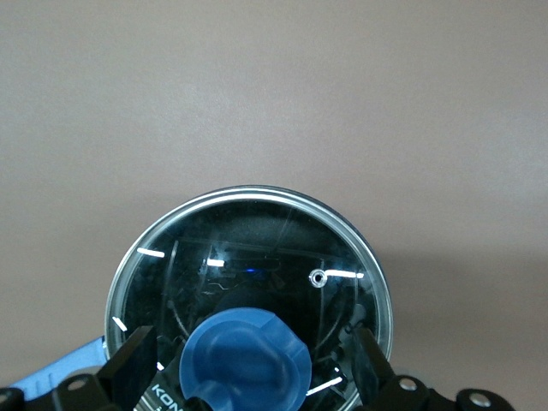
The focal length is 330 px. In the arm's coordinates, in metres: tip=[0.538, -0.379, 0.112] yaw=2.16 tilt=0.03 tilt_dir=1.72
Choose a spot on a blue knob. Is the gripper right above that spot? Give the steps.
Blue knob: at (244, 361)
Spot straight below the gripper: (255, 334)
Gap right in the image ≈ -0.005 m
Gap up in the image ≈ -0.010 m
Image right, in the arm's axes = (cos(yaw), sin(yaw)) = (cos(2.16), sin(2.16)) = (-0.556, 0.831)
Image up, in the arm's axes = (-sin(yaw), cos(yaw)) = (-0.831, -0.556)
Move = gap right × image right + gap up × image up = -0.005 × (-0.556, 0.831) + (-0.010) × (-0.831, -0.556) = (0.011, 0.001) m
New position = tip + move = (0.538, -0.379) + (0.011, 0.001) = (0.549, -0.378) m
Distance to move = √(0.011² + 0.001²) = 0.011 m
Lined up (within 0.02 m)? 0.011 < 0.02, so yes
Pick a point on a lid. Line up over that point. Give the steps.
Lid: at (261, 247)
Spot straight below the gripper: (255, 334)
Gap right in the image ≈ 0.003 m
Gap up in the image ≈ 0.034 m
Image right, in the arm's axes = (cos(yaw), sin(yaw)) = (cos(2.16), sin(2.16)) = (-0.556, 0.831)
Image up, in the arm's axes = (-sin(yaw), cos(yaw)) = (-0.831, -0.556)
Move = gap right × image right + gap up × image up = 0.003 × (-0.556, 0.831) + 0.034 × (-0.831, -0.556) = (-0.030, -0.016) m
New position = tip + move = (0.538, -0.379) + (-0.030, -0.016) = (0.508, -0.395) m
Distance to move = √((-0.030)² + (-0.016)²) = 0.034 m
Lined up already (within 0.02 m)? 0.034 ≥ 0.02, so no
